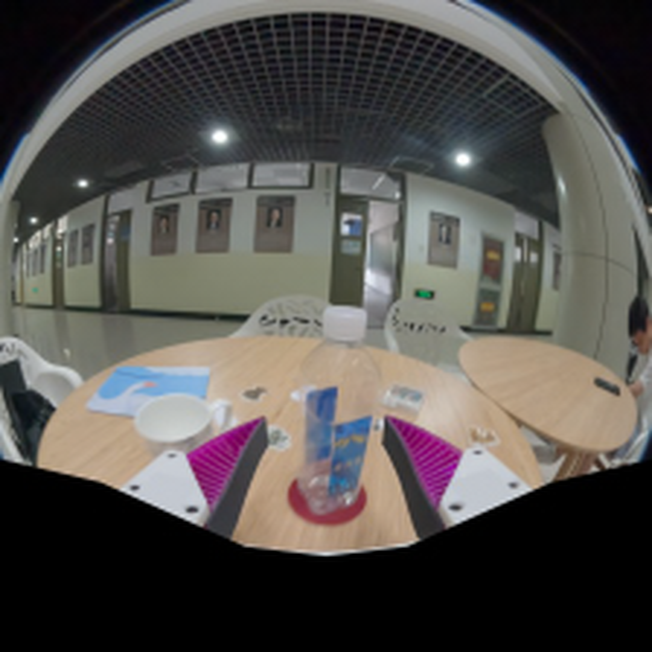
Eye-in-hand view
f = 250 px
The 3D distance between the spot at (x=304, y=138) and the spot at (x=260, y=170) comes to 3.8 ft.
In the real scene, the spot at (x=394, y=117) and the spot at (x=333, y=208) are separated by 6.3 ft, point to point.
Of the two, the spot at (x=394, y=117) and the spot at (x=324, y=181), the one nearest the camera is the spot at (x=394, y=117).
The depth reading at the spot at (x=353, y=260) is 12.7 ft.
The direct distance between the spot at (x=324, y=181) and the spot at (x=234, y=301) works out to 7.6 ft.
